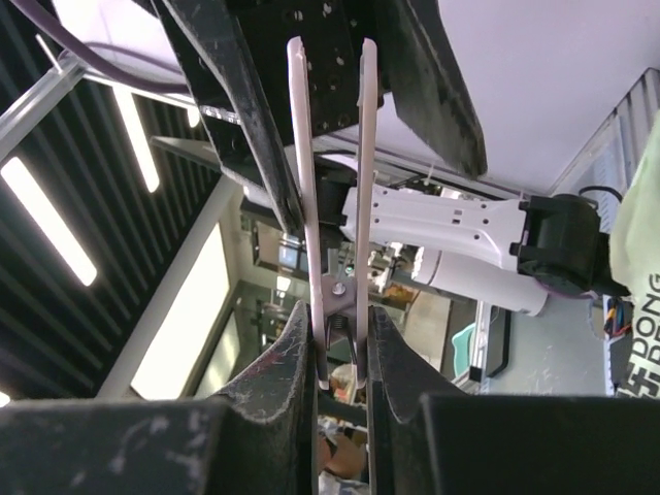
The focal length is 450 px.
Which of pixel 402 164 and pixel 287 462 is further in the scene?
pixel 402 164

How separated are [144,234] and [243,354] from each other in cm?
171.0

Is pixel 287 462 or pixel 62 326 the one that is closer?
pixel 287 462

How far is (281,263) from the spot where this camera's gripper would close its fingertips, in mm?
4487

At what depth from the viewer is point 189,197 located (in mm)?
4173

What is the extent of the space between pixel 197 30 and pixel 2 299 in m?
3.262

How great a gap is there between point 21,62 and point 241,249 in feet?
8.238

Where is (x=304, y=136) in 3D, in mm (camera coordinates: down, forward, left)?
(-26, 108, 6)

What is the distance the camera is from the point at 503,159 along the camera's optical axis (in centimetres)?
77.2

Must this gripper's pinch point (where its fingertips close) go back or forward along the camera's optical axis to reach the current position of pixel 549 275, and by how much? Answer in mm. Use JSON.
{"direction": "forward", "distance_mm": 275}

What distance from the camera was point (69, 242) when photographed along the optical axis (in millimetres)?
3000

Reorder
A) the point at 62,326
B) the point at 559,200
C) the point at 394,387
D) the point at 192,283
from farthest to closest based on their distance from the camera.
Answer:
the point at 192,283 > the point at 62,326 > the point at 559,200 > the point at 394,387

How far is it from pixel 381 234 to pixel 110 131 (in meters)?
3.031

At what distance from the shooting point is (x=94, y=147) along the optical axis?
2968mm

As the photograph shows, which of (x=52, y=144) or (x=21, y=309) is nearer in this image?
(x=52, y=144)

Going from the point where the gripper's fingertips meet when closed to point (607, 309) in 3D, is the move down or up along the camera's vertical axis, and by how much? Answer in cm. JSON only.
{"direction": "down", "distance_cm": 5.2}

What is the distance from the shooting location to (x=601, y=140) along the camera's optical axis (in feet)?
2.110

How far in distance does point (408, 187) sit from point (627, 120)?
1.190 feet

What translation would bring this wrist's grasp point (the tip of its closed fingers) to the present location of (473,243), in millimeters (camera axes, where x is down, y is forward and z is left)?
(-25, 307, -143)

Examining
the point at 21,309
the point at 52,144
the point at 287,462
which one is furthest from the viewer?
the point at 21,309

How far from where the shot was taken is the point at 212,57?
0.122 m

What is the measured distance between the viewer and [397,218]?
486 mm

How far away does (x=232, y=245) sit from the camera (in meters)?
4.611

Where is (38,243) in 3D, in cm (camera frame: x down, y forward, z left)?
(-2.1, 286.7, 179.0)

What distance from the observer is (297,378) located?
8.5 cm

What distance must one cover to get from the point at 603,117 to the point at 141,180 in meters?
3.414

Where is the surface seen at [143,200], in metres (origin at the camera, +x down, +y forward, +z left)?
(-0.367, 3.615, 1.454)
